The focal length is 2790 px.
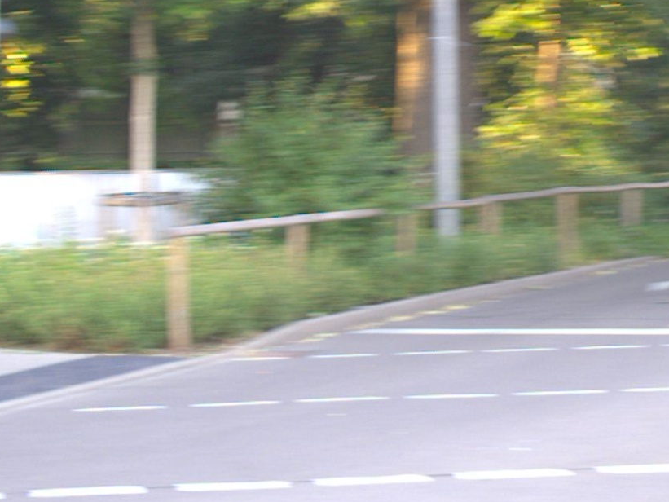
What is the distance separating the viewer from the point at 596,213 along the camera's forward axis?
118 ft

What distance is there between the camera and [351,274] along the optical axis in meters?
24.2

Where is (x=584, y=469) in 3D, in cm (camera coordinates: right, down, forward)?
(129, 112, 1439)

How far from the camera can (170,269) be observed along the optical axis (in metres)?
24.2

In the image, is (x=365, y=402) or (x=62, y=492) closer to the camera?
(x=62, y=492)

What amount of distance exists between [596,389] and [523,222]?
11.8 meters

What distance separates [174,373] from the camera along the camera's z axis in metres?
20.5

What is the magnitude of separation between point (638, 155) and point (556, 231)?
1065 cm

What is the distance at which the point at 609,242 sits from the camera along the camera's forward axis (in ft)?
106

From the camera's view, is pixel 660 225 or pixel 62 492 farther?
pixel 660 225

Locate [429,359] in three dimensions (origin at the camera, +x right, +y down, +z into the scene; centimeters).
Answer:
(73, 83, 2143)

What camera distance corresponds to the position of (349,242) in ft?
82.7

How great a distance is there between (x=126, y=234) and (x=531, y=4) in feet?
51.5

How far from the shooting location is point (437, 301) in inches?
1037

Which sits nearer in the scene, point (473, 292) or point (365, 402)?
point (365, 402)

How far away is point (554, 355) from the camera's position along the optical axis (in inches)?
845

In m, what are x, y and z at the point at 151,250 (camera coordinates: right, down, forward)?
(-1.79, 0.00, 27.41)

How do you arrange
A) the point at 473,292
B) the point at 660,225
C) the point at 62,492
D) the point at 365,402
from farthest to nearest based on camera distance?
the point at 660,225 > the point at 473,292 > the point at 365,402 > the point at 62,492

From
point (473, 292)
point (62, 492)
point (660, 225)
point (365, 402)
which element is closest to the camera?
point (62, 492)

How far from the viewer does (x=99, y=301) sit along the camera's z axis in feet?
72.6

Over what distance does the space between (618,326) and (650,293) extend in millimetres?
4497

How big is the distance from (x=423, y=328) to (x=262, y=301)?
276 centimetres

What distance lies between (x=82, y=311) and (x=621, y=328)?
482 cm
